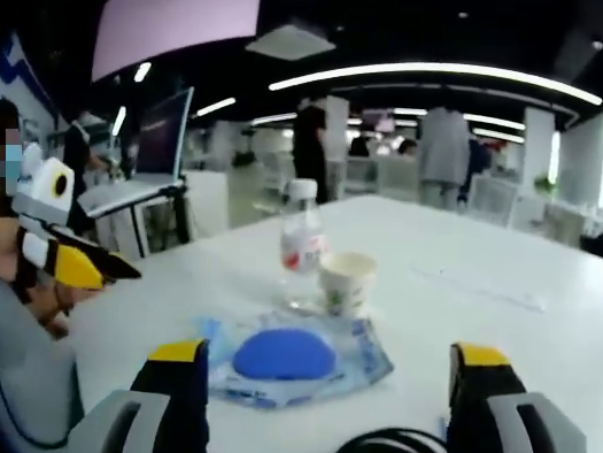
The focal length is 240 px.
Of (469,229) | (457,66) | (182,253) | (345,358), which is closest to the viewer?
(345,358)

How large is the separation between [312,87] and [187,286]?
210.61 inches

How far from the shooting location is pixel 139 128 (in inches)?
27.84

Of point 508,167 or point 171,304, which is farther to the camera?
point 508,167

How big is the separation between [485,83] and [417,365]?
17.273 feet

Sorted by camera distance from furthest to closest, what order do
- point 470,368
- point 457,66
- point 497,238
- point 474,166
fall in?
point 457,66
point 474,166
point 497,238
point 470,368

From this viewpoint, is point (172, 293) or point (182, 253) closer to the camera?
point (172, 293)

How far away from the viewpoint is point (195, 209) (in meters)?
1.84

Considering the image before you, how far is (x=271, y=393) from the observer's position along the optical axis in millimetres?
194

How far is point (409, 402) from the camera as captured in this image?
0.574ft

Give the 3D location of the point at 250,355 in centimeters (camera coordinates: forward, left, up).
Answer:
(23.6, 5.8, -14.0)

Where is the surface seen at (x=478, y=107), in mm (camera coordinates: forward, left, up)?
(3679, -3632, 2603)

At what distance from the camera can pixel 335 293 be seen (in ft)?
0.94

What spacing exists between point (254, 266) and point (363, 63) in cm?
432.9

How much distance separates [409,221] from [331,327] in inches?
22.80

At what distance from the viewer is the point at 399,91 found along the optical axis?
4.35 meters

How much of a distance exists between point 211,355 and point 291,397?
0.10m

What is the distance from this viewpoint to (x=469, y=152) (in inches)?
65.18

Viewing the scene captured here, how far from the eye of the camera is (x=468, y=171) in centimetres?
170.3

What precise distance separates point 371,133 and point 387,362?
360.5 centimetres

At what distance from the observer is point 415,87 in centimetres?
415.4

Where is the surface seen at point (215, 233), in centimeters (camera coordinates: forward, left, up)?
(202.1, 74.8, -5.9)

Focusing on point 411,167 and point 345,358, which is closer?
point 345,358
